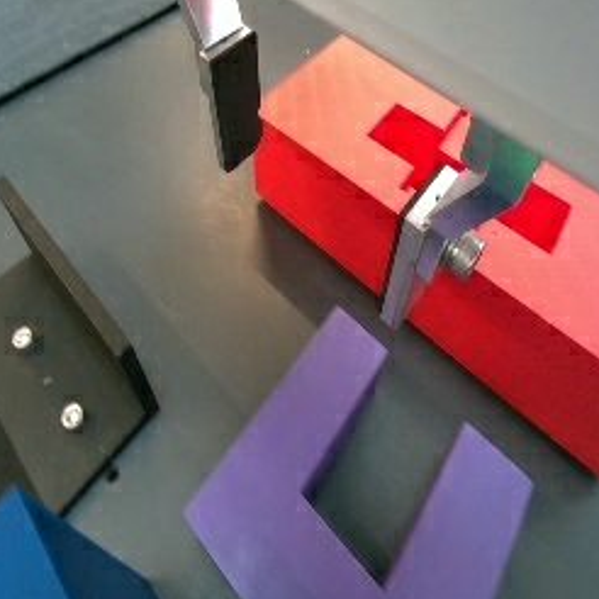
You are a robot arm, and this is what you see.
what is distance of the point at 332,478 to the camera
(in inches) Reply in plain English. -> The distance between the lens and the point at 332,478 is 7.2 inches.
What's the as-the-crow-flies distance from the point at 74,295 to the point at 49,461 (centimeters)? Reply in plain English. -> The vector from the point at 74,295 to the point at 49,461 has a length of 6.1 centimeters.
